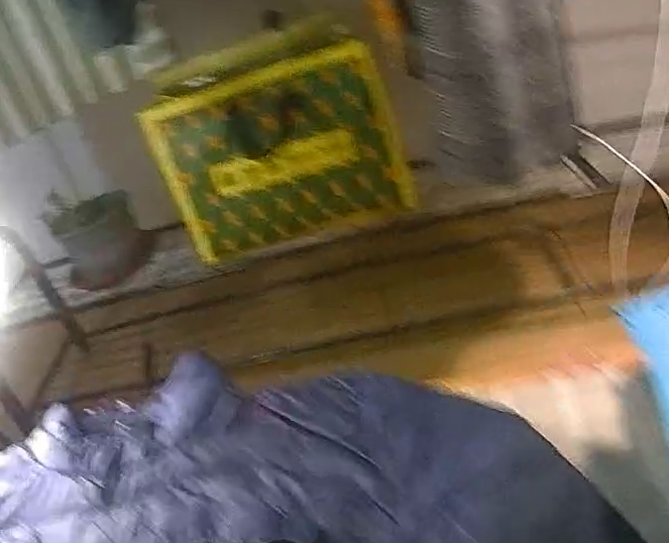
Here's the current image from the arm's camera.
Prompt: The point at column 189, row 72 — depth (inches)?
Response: 37

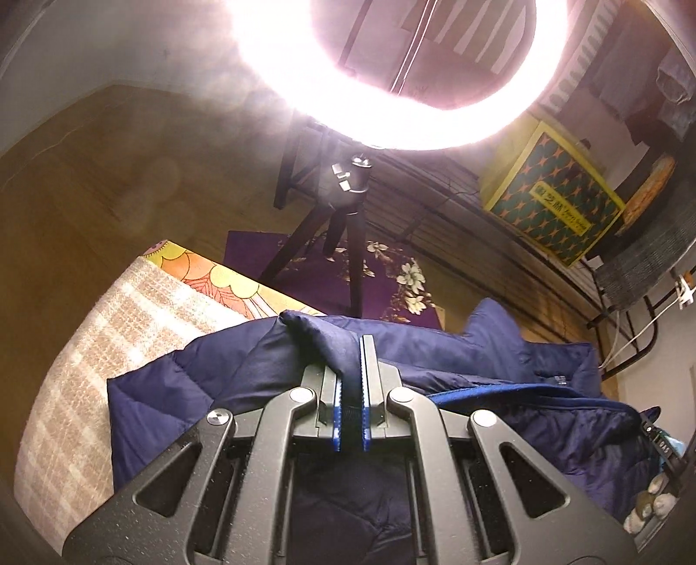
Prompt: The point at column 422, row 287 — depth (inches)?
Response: 16

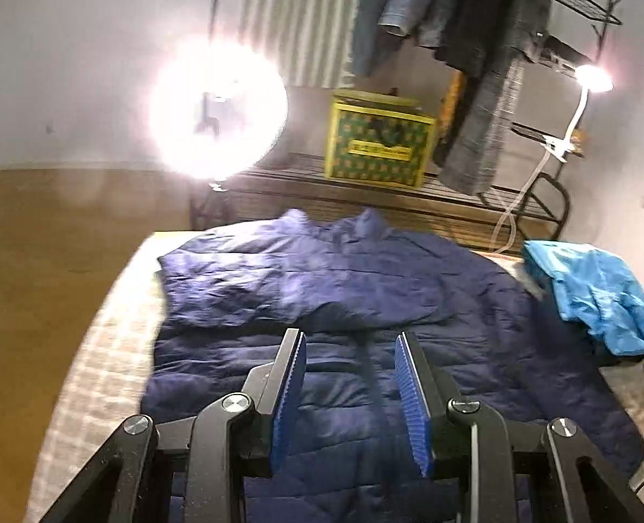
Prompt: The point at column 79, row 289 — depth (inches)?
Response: 35

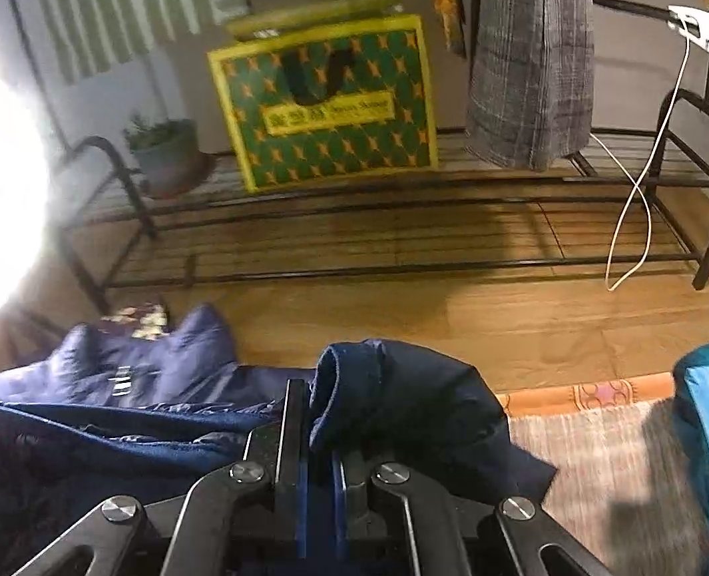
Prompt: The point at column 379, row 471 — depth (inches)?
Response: 3

